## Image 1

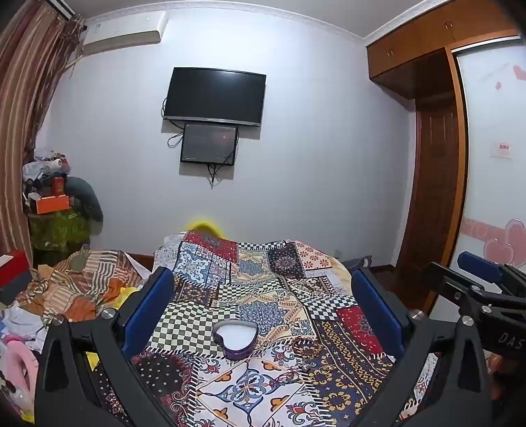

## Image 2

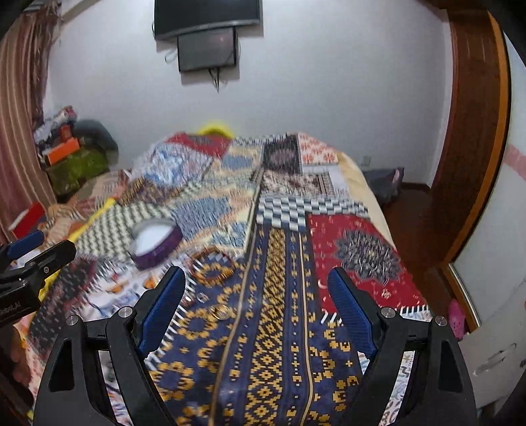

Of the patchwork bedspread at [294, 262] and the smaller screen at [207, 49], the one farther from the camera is the smaller screen.
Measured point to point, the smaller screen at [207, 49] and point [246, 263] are 1.39 metres apart.
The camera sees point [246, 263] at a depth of 0.26 metres.
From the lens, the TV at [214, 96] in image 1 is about 1.35 metres away.
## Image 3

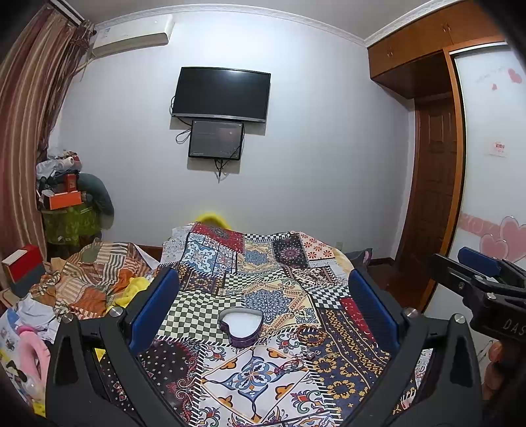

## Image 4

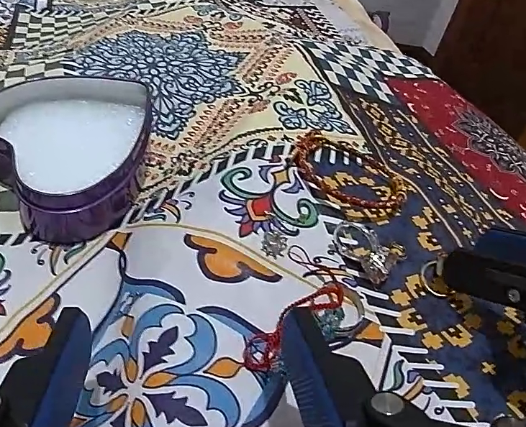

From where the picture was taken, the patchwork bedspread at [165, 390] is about 0.13 metres away.
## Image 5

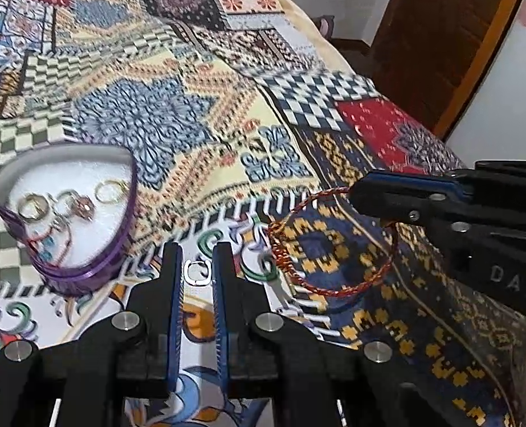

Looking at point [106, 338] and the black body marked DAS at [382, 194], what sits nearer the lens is point [106, 338].
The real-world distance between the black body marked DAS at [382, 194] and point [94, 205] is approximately 0.17 metres.
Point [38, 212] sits 0.18 metres from the camera.
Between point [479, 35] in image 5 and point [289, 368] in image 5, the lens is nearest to point [289, 368] in image 5.
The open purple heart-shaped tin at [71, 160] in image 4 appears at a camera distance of 0.20 metres.
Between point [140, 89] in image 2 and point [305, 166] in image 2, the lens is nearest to point [305, 166] in image 2.
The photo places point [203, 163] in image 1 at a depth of 1.45 metres.
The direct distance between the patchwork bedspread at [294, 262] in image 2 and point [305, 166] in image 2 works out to 0.47 metres.
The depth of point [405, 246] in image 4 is 0.20 metres.
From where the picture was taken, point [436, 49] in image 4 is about 2.12 metres away.
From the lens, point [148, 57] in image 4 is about 0.30 metres away.
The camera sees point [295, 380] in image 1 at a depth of 0.27 metres.
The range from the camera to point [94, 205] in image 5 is 0.20 metres.
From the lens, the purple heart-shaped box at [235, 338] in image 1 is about 0.39 metres away.
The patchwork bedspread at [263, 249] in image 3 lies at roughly 0.94 metres from the camera.
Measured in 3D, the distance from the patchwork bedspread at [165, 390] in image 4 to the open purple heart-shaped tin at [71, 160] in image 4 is 0.13 metres.
